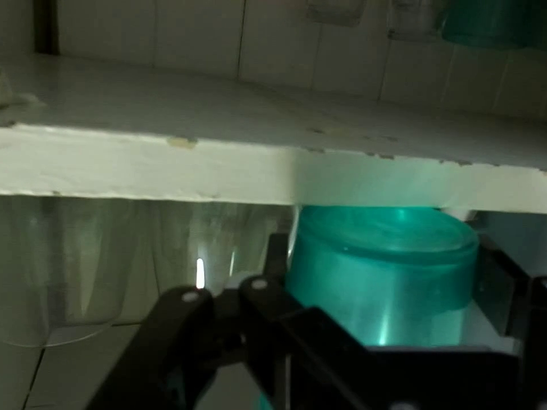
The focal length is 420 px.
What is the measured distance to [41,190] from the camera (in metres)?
0.125

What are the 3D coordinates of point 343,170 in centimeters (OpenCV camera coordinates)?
(2.5, -1.2, 14.9)

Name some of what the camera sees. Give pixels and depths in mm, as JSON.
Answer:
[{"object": "cup", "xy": [380, 285], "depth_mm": 135}]

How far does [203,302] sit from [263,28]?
0.370 meters

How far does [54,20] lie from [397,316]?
1.284 ft

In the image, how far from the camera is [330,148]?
0.485 ft

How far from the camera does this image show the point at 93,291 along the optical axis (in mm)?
241

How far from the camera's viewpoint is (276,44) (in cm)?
42.8

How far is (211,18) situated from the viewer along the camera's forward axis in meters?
0.407

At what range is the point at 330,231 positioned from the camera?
0.148 metres

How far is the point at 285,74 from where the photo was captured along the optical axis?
441 mm

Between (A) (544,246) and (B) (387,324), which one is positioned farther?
(A) (544,246)

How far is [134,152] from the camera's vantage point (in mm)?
128

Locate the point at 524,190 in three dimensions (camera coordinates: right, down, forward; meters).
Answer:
(0.109, -0.006, 0.176)

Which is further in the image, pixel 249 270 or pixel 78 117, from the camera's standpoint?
pixel 249 270

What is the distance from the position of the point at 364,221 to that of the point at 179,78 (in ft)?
0.831

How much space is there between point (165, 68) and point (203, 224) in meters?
0.234

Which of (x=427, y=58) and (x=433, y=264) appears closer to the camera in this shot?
(x=433, y=264)
